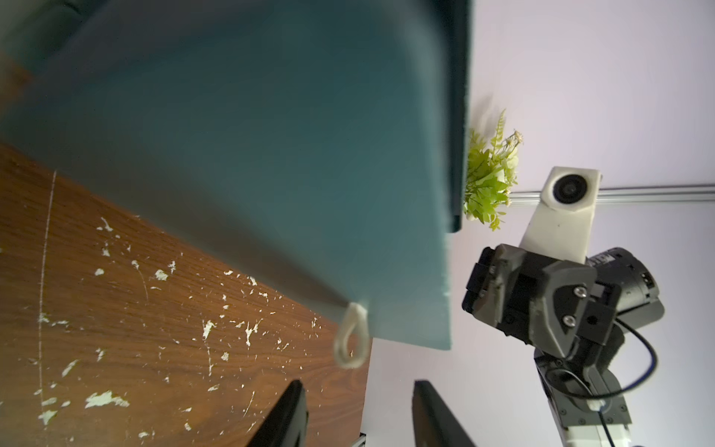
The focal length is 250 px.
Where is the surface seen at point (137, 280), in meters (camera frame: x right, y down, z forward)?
(-0.168, 0.027, 0.191)

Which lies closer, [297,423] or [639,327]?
[297,423]

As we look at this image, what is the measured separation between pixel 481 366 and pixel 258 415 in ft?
1.892

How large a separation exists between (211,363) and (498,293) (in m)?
0.272

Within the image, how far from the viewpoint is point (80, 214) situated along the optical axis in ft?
0.530

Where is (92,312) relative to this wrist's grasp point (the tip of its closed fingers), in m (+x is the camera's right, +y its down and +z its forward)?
(-0.178, -0.007, 0.072)

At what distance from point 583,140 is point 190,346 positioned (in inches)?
32.78

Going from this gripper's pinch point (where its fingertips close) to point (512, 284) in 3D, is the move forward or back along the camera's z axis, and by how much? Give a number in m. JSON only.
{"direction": "forward", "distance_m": 0.108}

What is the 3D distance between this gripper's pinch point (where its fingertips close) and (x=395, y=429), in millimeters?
710

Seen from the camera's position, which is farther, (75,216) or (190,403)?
(190,403)

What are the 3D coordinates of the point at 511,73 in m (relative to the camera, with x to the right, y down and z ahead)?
(0.299, -0.309, 0.489)

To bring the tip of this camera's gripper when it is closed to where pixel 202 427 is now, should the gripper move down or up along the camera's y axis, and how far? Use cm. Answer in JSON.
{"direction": "down", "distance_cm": 11.7}

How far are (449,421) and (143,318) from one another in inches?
9.10

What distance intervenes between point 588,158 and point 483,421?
2.189 ft

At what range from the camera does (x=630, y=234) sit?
2.172 feet

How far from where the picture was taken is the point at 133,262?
18.8 cm

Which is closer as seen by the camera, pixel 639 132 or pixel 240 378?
pixel 240 378

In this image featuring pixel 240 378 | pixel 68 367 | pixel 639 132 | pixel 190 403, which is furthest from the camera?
pixel 639 132

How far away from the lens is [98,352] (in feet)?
0.559

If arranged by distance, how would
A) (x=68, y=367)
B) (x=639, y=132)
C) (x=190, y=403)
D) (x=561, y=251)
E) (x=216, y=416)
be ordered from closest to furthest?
(x=68, y=367)
(x=561, y=251)
(x=190, y=403)
(x=216, y=416)
(x=639, y=132)

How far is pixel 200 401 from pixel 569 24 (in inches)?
27.81

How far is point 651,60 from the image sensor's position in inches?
16.92

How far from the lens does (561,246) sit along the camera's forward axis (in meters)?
0.209

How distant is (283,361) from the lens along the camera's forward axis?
14.14 inches

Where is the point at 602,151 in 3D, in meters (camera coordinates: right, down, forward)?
(0.588, -0.206, 0.603)

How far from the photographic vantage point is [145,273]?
19.6cm

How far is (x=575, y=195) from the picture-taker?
8.03 inches
